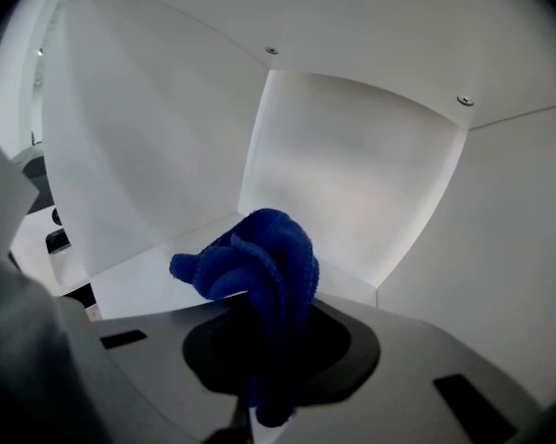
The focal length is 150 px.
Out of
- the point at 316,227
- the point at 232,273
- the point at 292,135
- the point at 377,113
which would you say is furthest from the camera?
the point at 316,227

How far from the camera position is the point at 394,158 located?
0.140 m

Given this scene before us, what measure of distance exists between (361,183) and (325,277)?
13.3 centimetres

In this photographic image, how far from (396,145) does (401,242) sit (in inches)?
4.81

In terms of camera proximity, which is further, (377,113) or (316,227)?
(316,227)

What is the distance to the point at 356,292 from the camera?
0.579 ft

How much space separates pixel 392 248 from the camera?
0.170 metres

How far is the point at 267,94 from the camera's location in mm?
175

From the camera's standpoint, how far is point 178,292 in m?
0.118

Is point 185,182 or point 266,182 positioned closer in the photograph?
point 185,182

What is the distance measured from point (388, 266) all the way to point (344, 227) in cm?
8.4

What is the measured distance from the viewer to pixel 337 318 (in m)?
0.063

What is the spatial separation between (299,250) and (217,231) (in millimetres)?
152

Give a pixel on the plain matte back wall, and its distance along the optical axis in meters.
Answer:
[351,182], 0.174 meters

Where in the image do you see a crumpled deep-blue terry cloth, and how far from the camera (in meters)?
(263, 257), 0.081 meters

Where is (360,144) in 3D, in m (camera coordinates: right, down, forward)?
(0.098, -0.093, 0.153)

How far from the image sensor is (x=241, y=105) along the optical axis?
0.514 ft

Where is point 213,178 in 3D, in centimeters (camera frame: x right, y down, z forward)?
(-8.3, -5.6, 18.2)

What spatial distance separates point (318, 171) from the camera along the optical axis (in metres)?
0.189
